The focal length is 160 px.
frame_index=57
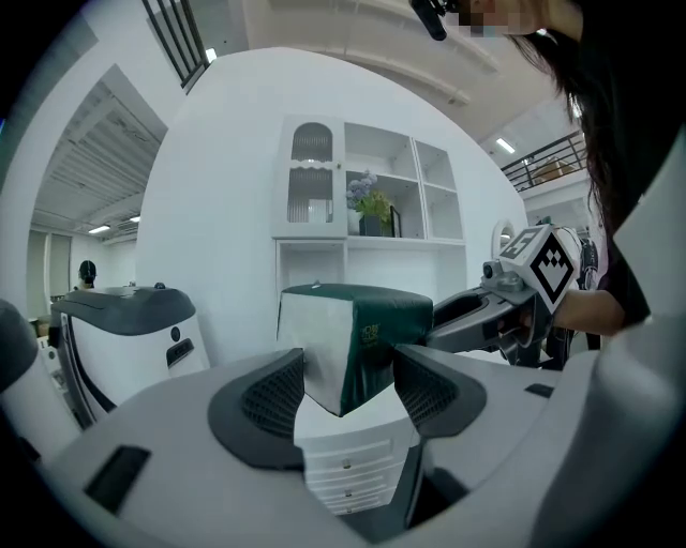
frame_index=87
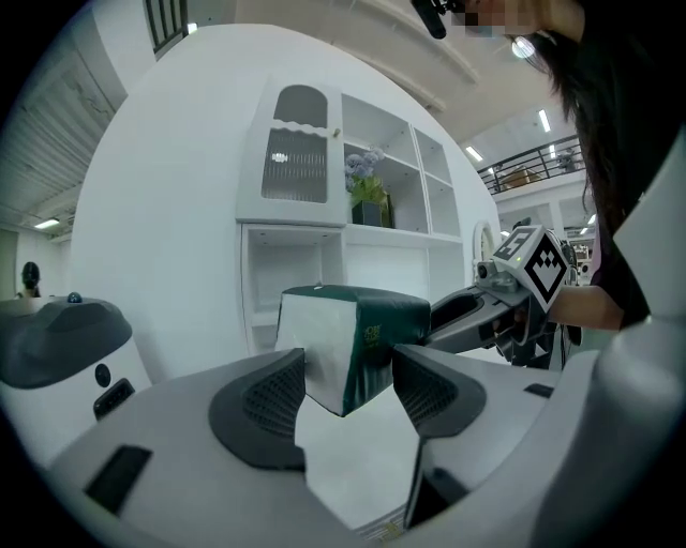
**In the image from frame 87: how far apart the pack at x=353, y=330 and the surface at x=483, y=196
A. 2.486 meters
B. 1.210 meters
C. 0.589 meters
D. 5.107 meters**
A. 2.486 meters

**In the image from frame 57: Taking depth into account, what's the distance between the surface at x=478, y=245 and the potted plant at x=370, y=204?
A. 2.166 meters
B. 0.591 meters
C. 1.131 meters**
C. 1.131 meters

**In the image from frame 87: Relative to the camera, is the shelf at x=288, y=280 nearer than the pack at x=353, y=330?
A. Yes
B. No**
B. No

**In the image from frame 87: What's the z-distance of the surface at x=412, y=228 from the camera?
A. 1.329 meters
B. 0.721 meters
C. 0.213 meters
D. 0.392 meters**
B. 0.721 meters

